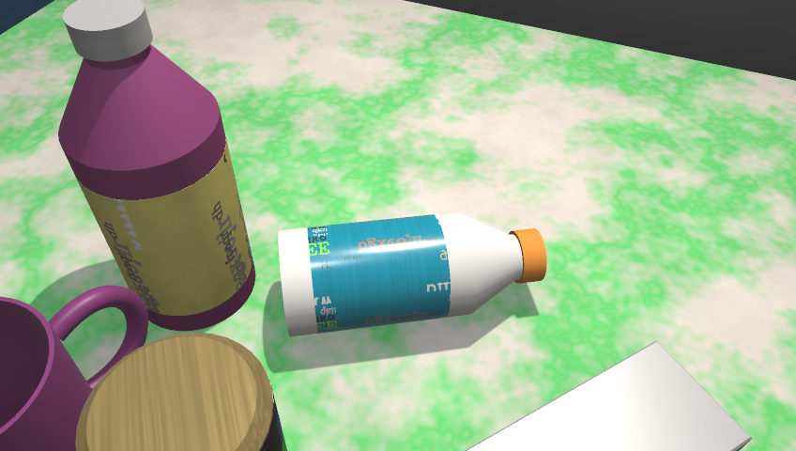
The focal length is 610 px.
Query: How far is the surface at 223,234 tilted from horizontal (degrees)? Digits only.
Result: 90
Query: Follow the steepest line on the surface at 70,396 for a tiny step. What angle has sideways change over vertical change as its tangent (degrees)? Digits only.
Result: 1
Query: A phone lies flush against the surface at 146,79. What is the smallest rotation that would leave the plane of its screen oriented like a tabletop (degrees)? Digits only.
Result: 58
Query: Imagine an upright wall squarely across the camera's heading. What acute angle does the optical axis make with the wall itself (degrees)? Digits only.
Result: 43
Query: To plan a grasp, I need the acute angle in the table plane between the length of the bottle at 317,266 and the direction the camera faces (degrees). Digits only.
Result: 78
